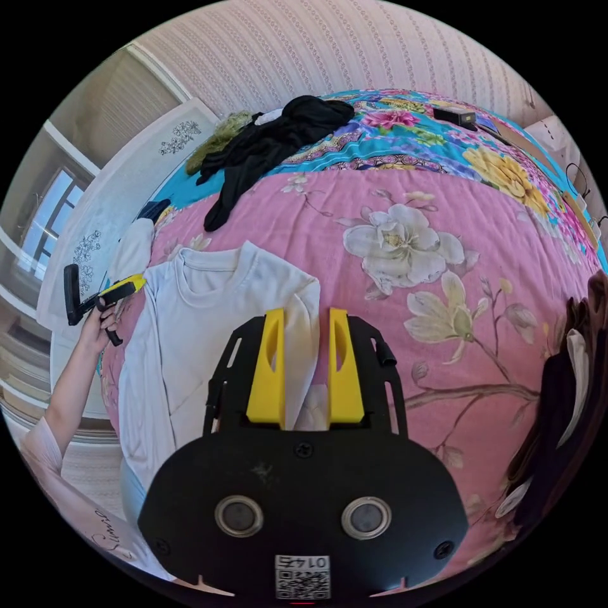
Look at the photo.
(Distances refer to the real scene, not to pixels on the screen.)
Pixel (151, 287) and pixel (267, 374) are 0.39 meters apart.
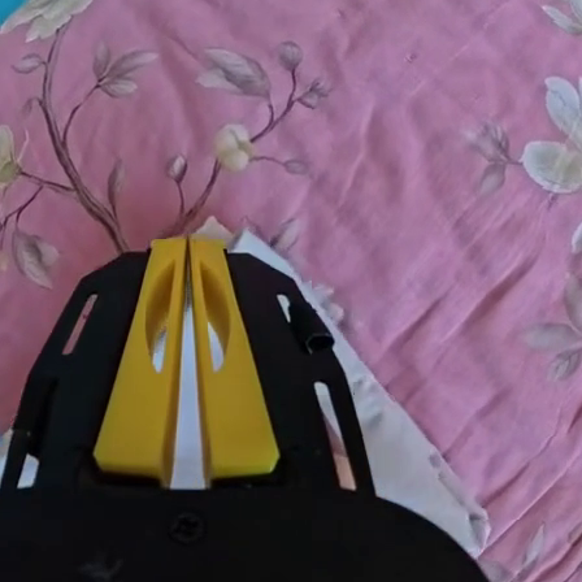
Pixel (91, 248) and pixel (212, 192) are 0.09 meters apart.
